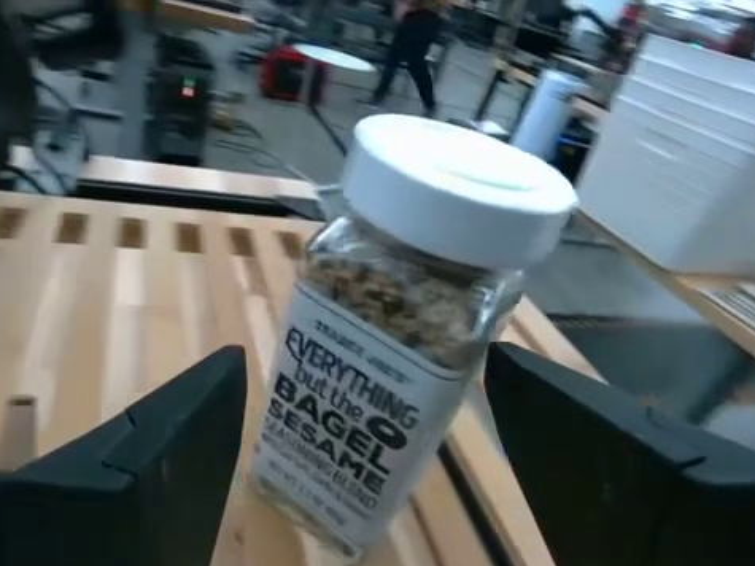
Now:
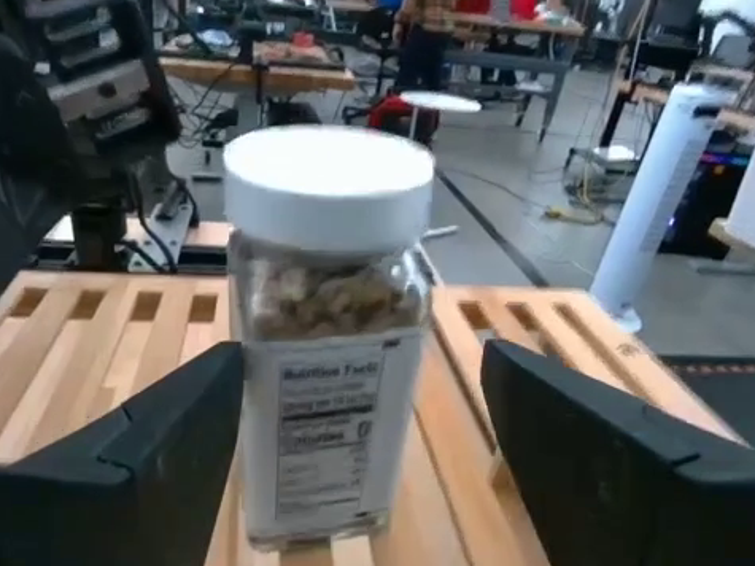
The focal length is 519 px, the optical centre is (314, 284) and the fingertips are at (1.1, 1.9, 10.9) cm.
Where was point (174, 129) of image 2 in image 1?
[119, 45]
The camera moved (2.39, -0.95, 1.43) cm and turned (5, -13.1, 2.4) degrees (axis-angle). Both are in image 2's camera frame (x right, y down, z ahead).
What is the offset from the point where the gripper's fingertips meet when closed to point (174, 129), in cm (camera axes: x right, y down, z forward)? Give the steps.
Same point in image 1: (119, 45)
Lens distortion: small
Corrected for the turn = (119, 45) rotated by (-5, 13.1, -2.4) degrees = (242, 115)
Disparity in x = 242 - 174 = 68 px
Pixels from centre = 242 - 314 = -72 px
Depth = (focal length * move right - pixels from centre * move ahead) / disparity = (519 * 2.39 - (-72) * 1.43) / 68 = (1240.41 - (-102.96)) / 68 = 1343.37 / 68 = 19.8 cm
Right of the camera = (x - centre x) * depth / focal length = (174 - 314) * 19.8 / 519 = -5.3 cm
Down from the camera = (y - centre y) * depth / focal length = (129 - 284) * 19.8 / 519 = -5.9 cm
From the fingertips = (right, down, depth) - fingertips = (-5.3, -5.9, 19.8) - (1.1, 1.9, 10.9) = (-6.4, -7.8, 8.9) cm
Between the fingers? no
